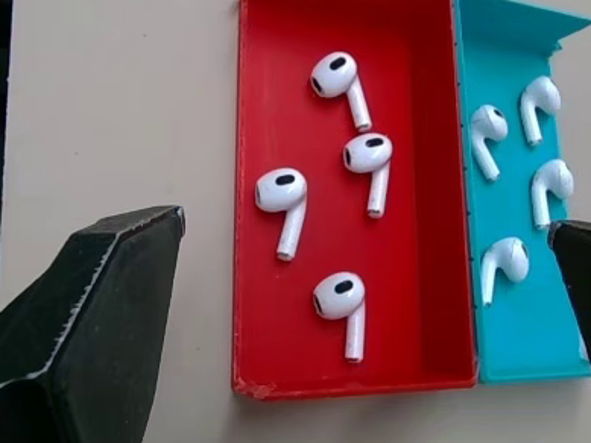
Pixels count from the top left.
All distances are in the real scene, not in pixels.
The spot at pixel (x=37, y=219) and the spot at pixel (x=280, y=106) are nine centimetres apart.
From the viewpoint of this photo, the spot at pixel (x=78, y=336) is six centimetres away.
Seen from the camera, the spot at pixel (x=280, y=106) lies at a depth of twenty-two centimetres.
